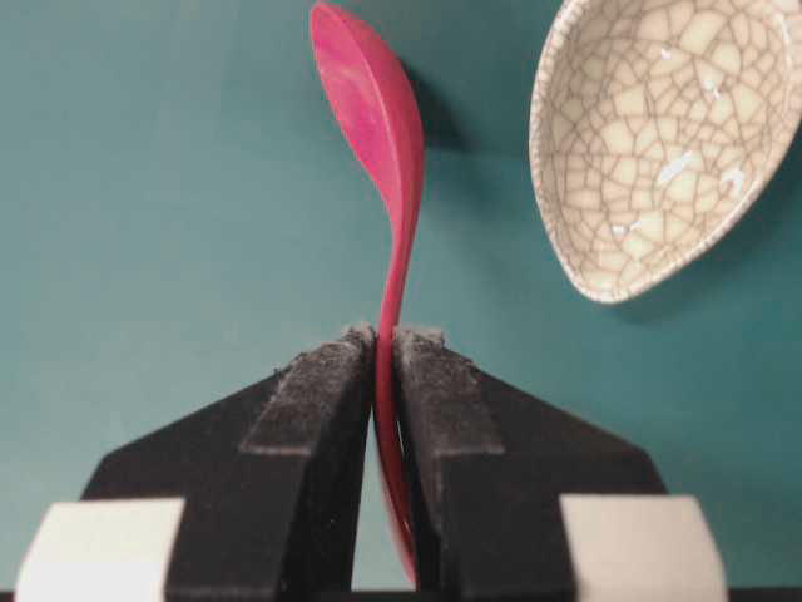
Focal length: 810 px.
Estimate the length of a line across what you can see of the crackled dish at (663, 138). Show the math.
True size ≈ 6.0 cm
Edges: (529, 151), (787, 151)
Size in pixels = 787 − 529 = 258 px
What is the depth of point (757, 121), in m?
0.20
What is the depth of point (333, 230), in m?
0.23
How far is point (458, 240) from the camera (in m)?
0.23
